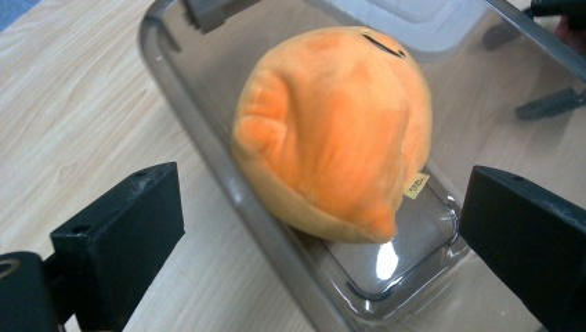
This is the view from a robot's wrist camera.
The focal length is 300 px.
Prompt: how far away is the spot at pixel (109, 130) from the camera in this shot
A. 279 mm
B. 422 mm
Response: A

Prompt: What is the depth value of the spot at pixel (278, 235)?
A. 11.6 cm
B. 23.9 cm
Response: B

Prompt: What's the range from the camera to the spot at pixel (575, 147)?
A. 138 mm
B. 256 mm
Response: B

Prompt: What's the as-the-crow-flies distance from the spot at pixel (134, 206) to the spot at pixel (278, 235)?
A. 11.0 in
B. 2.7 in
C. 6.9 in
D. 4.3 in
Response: C

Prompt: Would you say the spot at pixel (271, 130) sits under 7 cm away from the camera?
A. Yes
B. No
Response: B

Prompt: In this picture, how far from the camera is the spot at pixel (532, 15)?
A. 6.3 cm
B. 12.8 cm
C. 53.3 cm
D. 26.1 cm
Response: D

